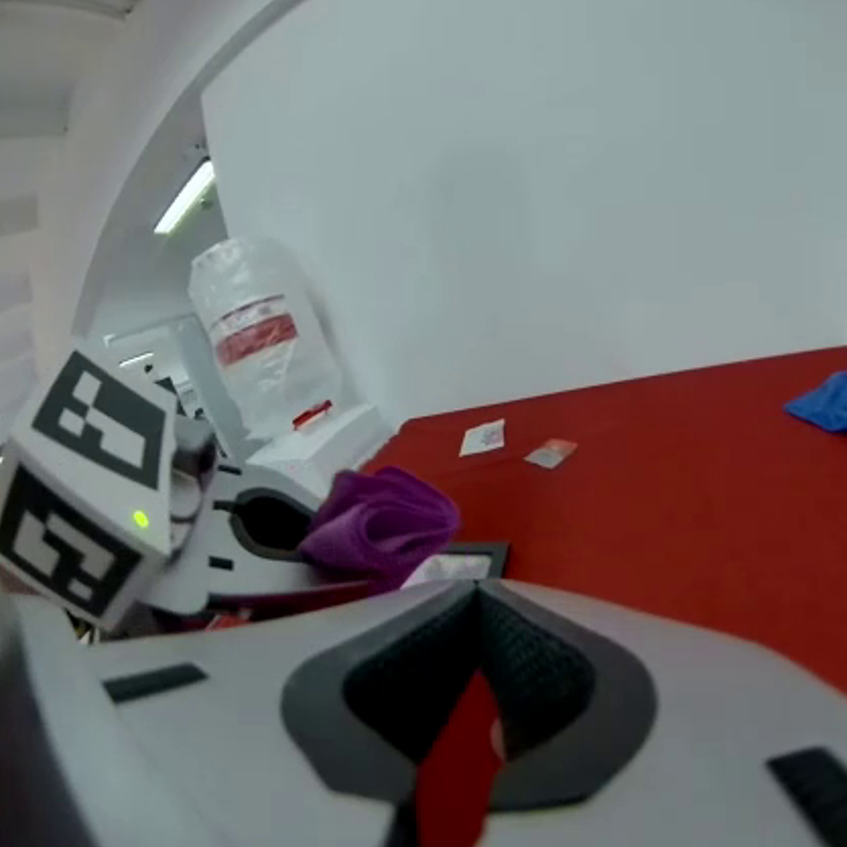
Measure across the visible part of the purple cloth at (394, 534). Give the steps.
Actual size ≈ 7.3 cm
Edge pixels: (325, 500), (432, 553)
Size in the image = sqrt((432 - 325)^2 + (553 - 500)^2) = 119 px
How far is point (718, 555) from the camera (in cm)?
23.1
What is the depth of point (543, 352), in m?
0.682
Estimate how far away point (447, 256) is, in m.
0.639
